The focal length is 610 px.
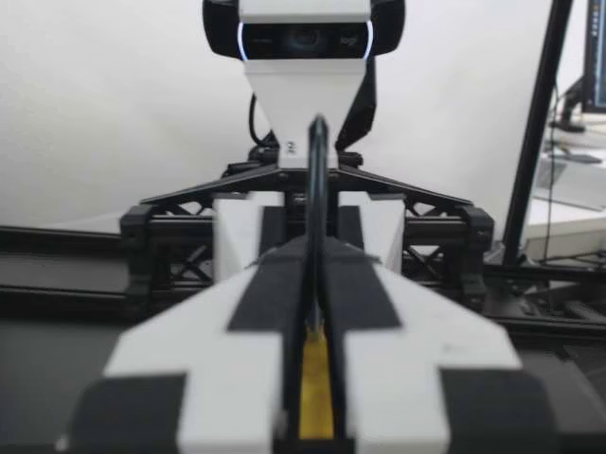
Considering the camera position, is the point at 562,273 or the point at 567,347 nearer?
the point at 567,347

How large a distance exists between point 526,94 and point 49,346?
0.622 metres

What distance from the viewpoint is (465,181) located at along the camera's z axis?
2.707ft

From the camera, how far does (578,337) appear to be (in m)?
0.672

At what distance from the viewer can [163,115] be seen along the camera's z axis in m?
0.790

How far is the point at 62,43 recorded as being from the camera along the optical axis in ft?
2.419

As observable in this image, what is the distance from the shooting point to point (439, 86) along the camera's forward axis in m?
0.777

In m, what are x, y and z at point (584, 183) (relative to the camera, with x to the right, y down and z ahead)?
(0.536, -0.084, 1.230)

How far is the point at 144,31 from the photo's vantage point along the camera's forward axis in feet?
2.435

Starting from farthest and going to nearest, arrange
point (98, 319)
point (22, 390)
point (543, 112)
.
1. point (543, 112)
2. point (98, 319)
3. point (22, 390)

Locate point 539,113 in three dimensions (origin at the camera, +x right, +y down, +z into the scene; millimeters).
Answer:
(271, -138, 751)

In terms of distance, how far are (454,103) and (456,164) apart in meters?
0.083

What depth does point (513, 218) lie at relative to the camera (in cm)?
80.6

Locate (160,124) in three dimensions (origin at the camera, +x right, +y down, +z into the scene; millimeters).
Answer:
(-212, -131, 794)

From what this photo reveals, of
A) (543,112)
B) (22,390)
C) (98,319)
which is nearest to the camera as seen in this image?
(22,390)

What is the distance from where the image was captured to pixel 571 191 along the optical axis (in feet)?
3.836

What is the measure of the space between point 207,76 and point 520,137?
0.414m

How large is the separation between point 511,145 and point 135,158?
500 millimetres

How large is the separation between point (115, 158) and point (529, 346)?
1.854 feet

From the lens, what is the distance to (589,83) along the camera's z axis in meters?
1.266

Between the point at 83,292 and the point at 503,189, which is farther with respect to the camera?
the point at 503,189

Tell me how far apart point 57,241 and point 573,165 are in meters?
1.084

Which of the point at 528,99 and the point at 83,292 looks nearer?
the point at 83,292
